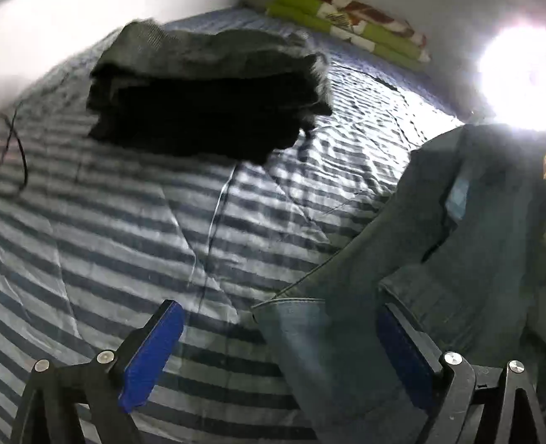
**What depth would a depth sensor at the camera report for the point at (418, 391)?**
About 6.2 centimeters

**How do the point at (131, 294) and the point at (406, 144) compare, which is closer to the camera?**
The point at (131, 294)

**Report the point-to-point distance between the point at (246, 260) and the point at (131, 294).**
About 8.8 centimeters

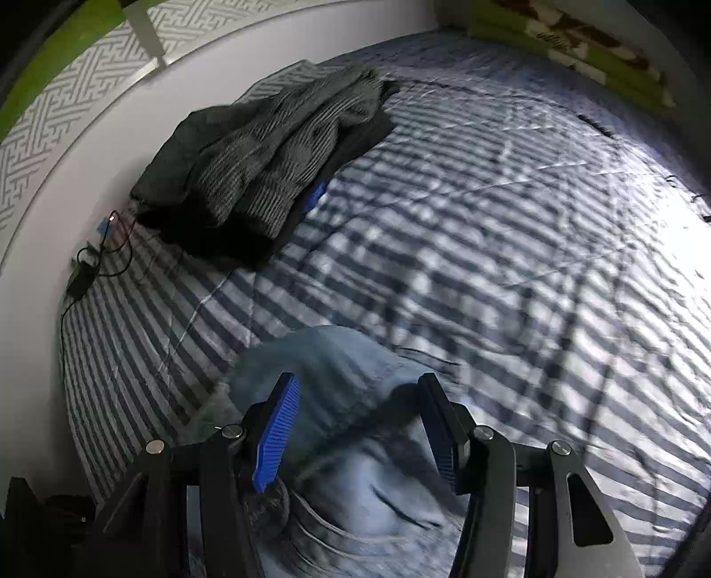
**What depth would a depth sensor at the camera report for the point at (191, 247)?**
About 24.7 centimeters

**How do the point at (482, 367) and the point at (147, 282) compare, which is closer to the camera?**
The point at (482, 367)

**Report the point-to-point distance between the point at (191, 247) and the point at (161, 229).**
About 4.2 centimeters

